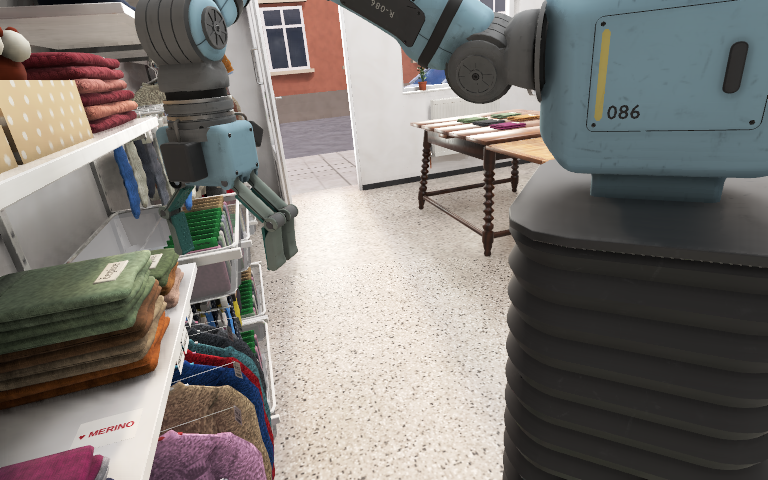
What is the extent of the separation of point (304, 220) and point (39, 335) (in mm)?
3389

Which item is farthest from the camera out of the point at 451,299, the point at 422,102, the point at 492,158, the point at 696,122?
the point at 422,102

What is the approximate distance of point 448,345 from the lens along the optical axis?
6.555 feet

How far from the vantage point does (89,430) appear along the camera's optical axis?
508mm

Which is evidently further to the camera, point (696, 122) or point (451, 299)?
point (451, 299)

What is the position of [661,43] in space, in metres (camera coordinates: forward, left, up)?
(0.435, -0.284, 0.201)

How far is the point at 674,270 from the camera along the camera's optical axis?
0.410 metres

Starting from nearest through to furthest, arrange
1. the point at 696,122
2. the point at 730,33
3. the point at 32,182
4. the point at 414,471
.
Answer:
the point at 32,182 → the point at 730,33 → the point at 696,122 → the point at 414,471

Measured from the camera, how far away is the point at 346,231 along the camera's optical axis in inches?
139.29

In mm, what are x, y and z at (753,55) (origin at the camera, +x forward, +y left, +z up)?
(407, -354, 177)

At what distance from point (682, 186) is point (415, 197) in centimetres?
378.6

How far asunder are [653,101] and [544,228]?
17.7cm

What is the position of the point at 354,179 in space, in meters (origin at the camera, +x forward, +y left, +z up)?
(5.212, 0.362, 0.742)

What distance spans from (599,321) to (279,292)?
7.721 feet

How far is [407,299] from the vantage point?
7.951 feet

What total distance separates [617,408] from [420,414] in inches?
48.19

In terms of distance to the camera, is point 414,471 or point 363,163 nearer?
point 414,471

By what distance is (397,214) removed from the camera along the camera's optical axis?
383.2cm

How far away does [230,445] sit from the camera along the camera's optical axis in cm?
73.4

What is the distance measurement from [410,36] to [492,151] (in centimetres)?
224.0

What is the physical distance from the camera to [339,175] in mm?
5483

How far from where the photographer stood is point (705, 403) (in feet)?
1.487

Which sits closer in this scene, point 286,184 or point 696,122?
point 696,122
